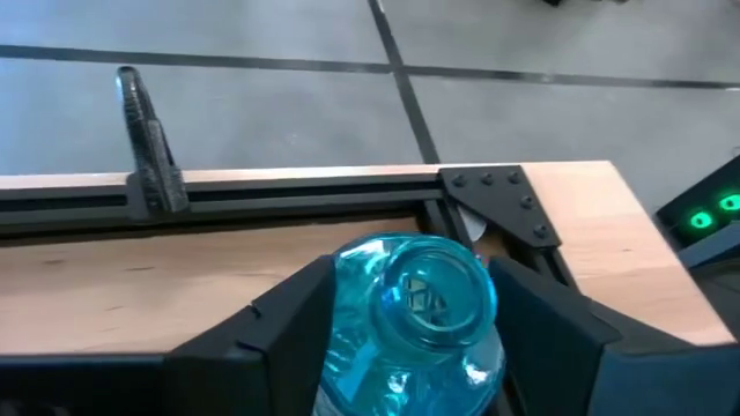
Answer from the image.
As viewed from the wrist camera, by how much is the blue vase at (414, 359) above or below the gripper's line (millimetres)?
15 mm down

